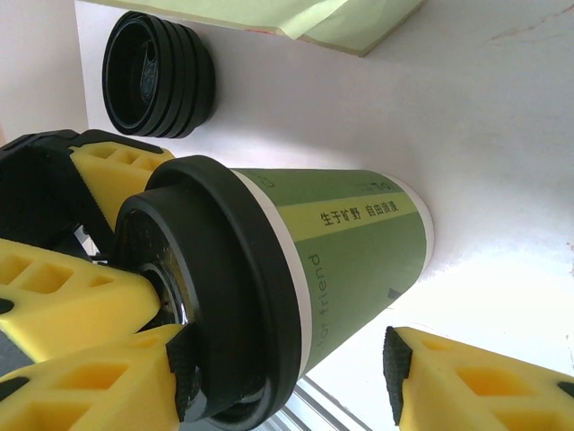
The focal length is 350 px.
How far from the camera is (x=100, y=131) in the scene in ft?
0.558

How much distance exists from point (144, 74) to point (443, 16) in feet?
0.745

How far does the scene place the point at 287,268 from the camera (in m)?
0.093

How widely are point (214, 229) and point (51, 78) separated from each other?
0.697 meters

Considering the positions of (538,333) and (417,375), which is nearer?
(417,375)

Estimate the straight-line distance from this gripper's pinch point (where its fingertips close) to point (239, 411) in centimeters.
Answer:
2.7

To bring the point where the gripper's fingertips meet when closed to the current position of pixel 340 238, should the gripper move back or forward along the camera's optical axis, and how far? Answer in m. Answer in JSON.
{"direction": "forward", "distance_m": 0.019}

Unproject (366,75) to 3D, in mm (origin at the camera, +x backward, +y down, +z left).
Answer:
(-178, -71, -41)

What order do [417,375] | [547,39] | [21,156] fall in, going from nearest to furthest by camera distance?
[417,375], [547,39], [21,156]

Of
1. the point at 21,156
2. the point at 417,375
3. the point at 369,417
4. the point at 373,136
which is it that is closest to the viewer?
the point at 417,375

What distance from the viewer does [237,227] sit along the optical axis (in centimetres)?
8.8

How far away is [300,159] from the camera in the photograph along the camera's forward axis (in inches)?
8.80

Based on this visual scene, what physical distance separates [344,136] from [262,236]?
0.394 feet

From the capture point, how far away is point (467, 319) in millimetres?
159

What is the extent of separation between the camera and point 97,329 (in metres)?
0.104

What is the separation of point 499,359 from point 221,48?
26.7 centimetres

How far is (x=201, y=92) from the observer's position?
265mm

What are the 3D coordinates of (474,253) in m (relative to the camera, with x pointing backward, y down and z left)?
(-0.152, 0.017, -0.082)

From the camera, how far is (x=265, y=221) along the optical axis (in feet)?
0.312

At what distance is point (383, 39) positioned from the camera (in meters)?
0.167

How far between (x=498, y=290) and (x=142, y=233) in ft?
0.465

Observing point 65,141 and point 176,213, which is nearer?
point 176,213

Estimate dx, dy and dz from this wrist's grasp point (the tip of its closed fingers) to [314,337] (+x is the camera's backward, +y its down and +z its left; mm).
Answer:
(-6, 1, -7)

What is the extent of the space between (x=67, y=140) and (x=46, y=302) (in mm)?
91

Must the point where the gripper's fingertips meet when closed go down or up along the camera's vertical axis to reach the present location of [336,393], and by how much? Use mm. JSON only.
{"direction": "down", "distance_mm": 86}

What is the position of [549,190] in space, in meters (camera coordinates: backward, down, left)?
(-0.128, -0.009, -0.097)
